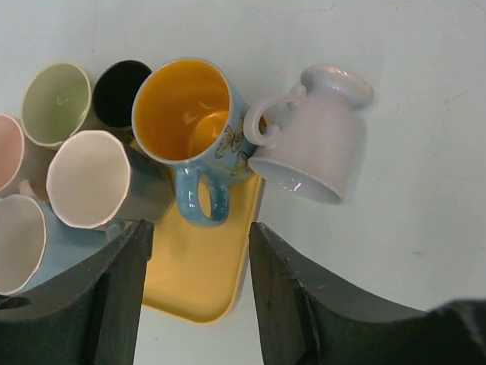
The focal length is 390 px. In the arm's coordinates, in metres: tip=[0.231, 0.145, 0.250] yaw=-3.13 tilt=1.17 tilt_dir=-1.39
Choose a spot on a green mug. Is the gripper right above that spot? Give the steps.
Green mug: at (57, 112)
Where the gripper would land: (295, 262)
Offset right in the picture ~ -0.241 m
Offset up in the picture ~ 0.166 m
Picture right, in the arm's axes = (cos(yaw), sin(yaw)) = (cos(-3.13), sin(-3.13)) = (-1.000, -0.012)
Picture up, in the arm's axes = (-sin(yaw), cos(yaw)) = (0.012, -1.000)
Move = offset right * picture right + offset up * picture up = -0.241 * (-1.000, -0.012) + 0.166 * (0.012, -1.000) = (0.243, -0.163) m
Goal = tip + move = (0.231, 0.145) + (0.243, -0.163) = (0.474, -0.018) m
Distance to move = sqrt(0.243**2 + (-0.163)**2) = 0.293 m
Lined up (within 0.02 m)? 0.293 >= 0.02, so no
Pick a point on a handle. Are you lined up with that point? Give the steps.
Handle: at (188, 177)
Where the gripper would land: (295, 262)
Offset right in the picture ~ -0.058 m
Offset up in the picture ~ 0.059 m
Picture right, in the arm's axes = (cos(yaw), sin(yaw)) = (cos(-3.13), sin(-3.13)) = (-1.000, -0.012)
Picture up, in the arm's axes = (-sin(yaw), cos(yaw)) = (0.012, -1.000)
Move = offset right * picture right + offset up * picture up = -0.058 * (-1.000, -0.012) + 0.059 * (0.012, -1.000) = (0.059, -0.058) m
Goal = tip + move = (0.231, 0.145) + (0.059, -0.058) = (0.290, 0.087) m
Distance to move = sqrt(0.059**2 + (-0.058)**2) = 0.083 m
Lined up (within 0.02 m)? 0.083 >= 0.02, so no
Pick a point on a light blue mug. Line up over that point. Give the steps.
Light blue mug: at (26, 247)
Where the gripper would land: (295, 262)
Offset right in the picture ~ -0.222 m
Offset up in the picture ~ 0.013 m
Picture right, in the arm's axes = (cos(yaw), sin(yaw)) = (cos(-3.13), sin(-3.13)) = (-1.000, -0.012)
Picture up, in the arm's axes = (-sin(yaw), cos(yaw)) = (0.012, -1.000)
Move = offset right * picture right + offset up * picture up = -0.222 * (-1.000, -0.012) + 0.013 * (0.012, -1.000) = (0.222, -0.010) m
Goal = tip + move = (0.231, 0.145) + (0.222, -0.010) = (0.453, 0.135) m
Distance to move = sqrt(0.222**2 + (-0.010)**2) = 0.222 m
Lined up before the move (within 0.02 m)? 0.222 >= 0.02, so no
